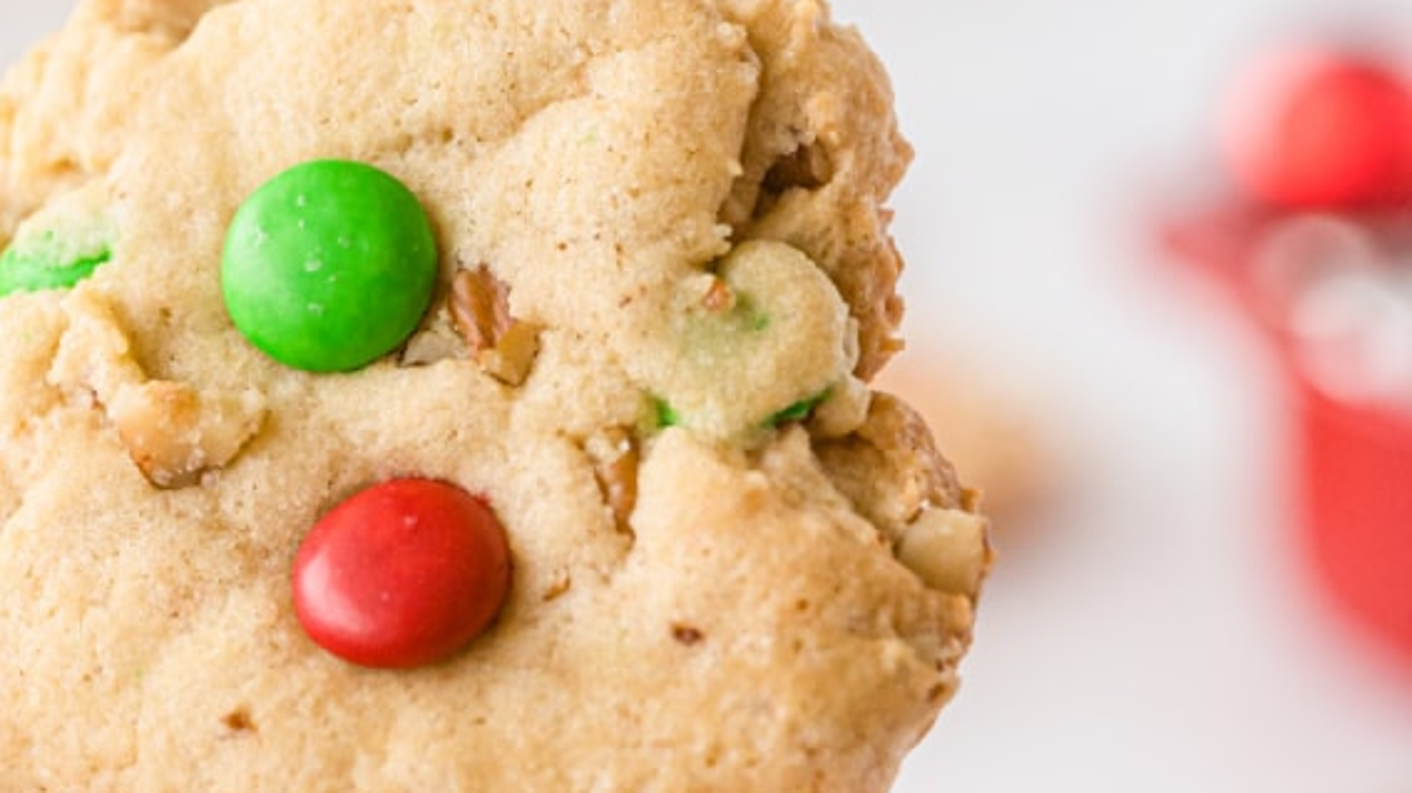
Query: Can the hand, opened 3 centimeters, get around the green candy at (329, 267)? Answer yes or no.
Result: Yes.
Query: Any idea how wide the red candy at (403, 572) is?
Result: Around 1.3 centimeters.
Query: How far would I have to move to get from the green candy at (329, 267) to the red candy at (403, 572) in a straight line?
Result: Around 2.0 centimeters.
